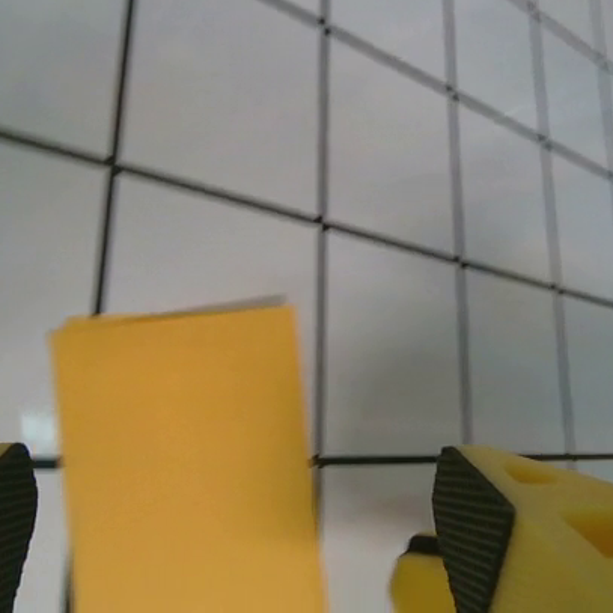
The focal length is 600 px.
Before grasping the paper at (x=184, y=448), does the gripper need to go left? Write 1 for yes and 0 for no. 1
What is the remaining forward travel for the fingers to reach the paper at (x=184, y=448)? 3.4 in
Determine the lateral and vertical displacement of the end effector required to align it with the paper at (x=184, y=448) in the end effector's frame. 0.6 in to the left and 3.2 in down
